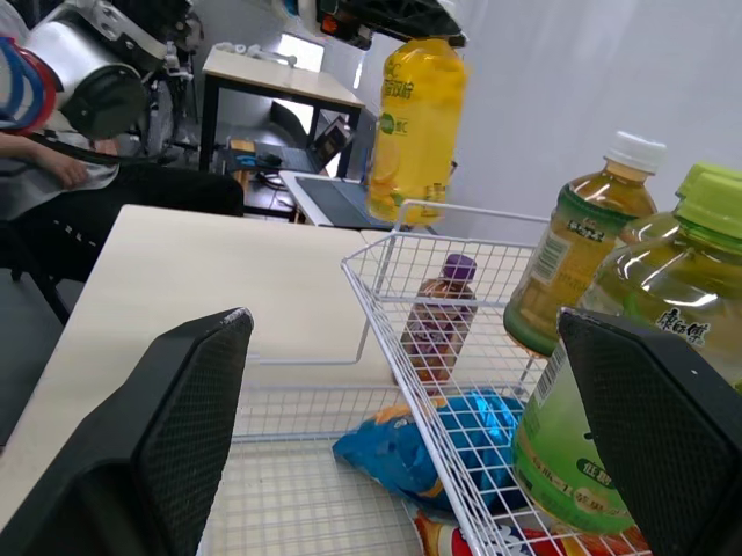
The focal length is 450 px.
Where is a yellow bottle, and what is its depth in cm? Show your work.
Pixel: (423, 89)
Opposite edges: (378, 125), (456, 136)
Size in pixels = √((456 − 378)² + (136 − 125)²) = 79 px
True size ≈ 5.8 cm
Depth = focal length × true size / size in pixels = 450 × 5.8 / 79 = 33.0 cm
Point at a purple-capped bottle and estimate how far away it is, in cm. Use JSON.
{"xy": [434, 336], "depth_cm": 43.0}
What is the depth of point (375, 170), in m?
0.35
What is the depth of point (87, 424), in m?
0.06
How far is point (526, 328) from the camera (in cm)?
30.9
